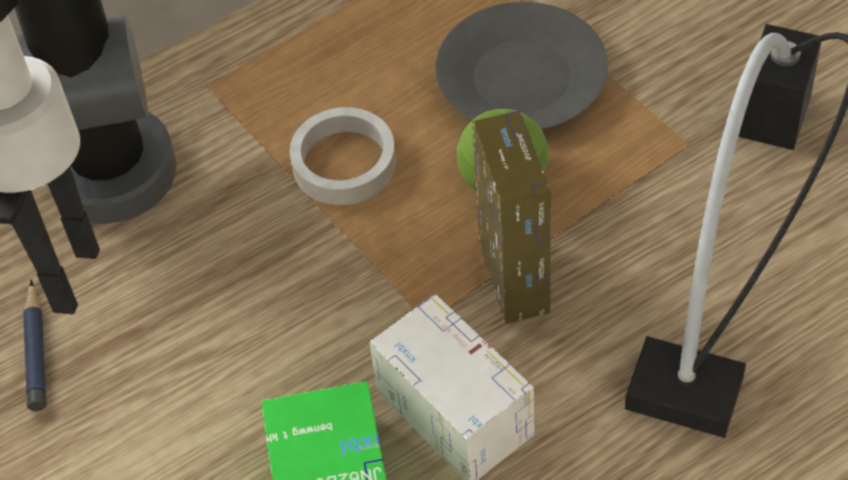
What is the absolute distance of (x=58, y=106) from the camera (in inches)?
40.45

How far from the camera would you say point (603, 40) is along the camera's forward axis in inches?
63.78

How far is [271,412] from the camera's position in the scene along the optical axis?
1332mm

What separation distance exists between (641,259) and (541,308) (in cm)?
10.7

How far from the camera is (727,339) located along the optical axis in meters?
1.414

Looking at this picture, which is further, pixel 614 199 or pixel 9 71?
pixel 614 199

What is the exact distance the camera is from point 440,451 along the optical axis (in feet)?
4.459

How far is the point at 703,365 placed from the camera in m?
1.369

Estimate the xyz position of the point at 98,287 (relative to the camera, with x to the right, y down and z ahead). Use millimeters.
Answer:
(-288, 42, 1485)

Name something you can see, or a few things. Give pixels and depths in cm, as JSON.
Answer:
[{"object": "marker", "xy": [34, 352], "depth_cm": 142.9}]

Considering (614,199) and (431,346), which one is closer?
(431,346)

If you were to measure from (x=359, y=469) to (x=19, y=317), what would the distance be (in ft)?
1.206

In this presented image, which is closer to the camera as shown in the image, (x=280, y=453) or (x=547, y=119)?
(x=280, y=453)

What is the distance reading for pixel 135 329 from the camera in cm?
145.6

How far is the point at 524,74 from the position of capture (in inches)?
62.73

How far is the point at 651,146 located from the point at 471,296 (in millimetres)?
231

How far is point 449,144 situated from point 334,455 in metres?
0.369

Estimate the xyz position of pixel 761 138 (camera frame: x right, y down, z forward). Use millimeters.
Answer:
(308, -93, 1528)
